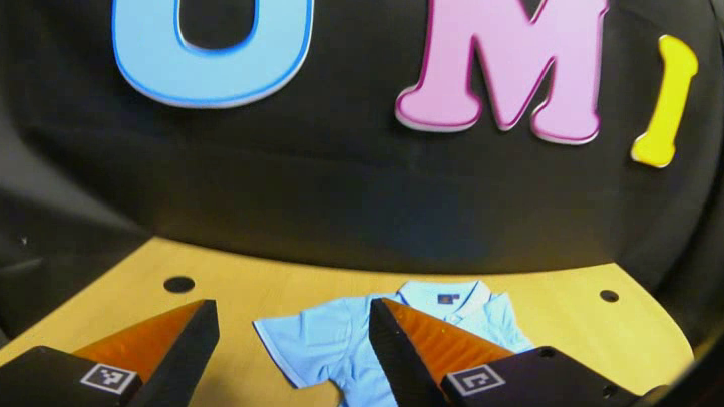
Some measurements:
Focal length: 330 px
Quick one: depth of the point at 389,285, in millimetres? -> 591 mm
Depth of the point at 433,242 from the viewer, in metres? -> 0.543 m
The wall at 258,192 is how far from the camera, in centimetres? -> 46.2 cm
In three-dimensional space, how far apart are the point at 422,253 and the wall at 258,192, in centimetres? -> 30.6 cm
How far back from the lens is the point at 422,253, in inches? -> 22.1 in
